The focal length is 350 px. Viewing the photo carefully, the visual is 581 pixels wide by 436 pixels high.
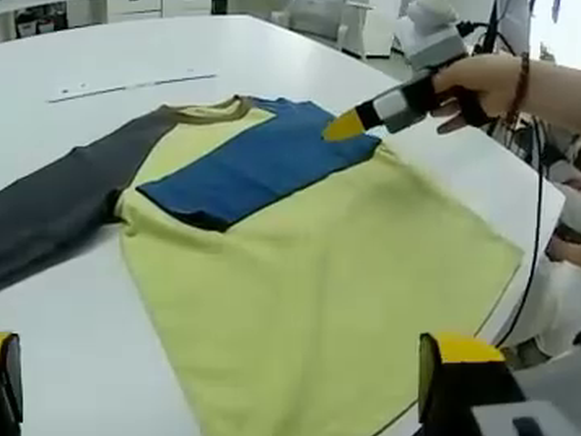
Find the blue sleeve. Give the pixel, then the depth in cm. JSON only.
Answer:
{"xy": [249, 170], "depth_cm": 34.4}

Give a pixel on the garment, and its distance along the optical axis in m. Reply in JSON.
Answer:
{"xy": [306, 283], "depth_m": 0.259}

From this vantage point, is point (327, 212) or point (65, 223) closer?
point (65, 223)

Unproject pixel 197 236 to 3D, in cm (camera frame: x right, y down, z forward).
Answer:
(-7.1, 1.5, 26.0)

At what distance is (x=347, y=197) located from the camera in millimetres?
351

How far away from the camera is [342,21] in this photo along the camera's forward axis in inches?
99.44

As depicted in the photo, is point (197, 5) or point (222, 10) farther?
point (222, 10)

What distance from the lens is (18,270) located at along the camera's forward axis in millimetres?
197

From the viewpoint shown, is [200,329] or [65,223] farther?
[65,223]

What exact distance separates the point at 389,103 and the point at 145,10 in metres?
2.253

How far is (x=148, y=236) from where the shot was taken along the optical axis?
0.252m

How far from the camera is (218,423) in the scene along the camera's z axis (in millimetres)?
167

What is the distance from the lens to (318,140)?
423 millimetres

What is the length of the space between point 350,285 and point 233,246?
0.098m

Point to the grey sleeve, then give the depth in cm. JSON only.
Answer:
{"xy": [13, 225], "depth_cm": 22.0}

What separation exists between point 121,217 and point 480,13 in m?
5.158

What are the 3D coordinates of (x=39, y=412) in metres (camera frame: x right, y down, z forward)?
(-0.135, 0.118, 0.135)

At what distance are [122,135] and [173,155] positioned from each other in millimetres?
75

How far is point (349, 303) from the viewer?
0.253m

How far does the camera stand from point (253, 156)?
0.363m
